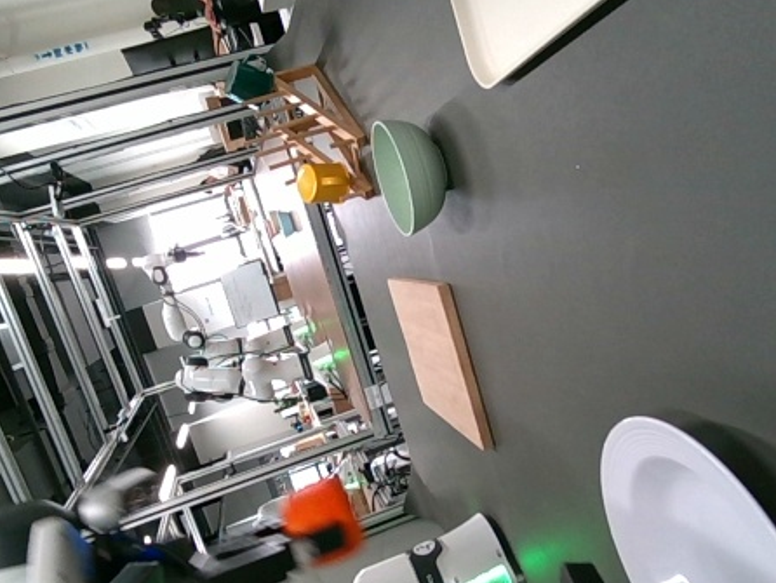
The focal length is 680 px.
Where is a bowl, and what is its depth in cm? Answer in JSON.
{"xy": [409, 162], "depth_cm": 71.2}
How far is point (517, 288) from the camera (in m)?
0.667
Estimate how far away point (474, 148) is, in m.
0.655
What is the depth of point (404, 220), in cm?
79.5
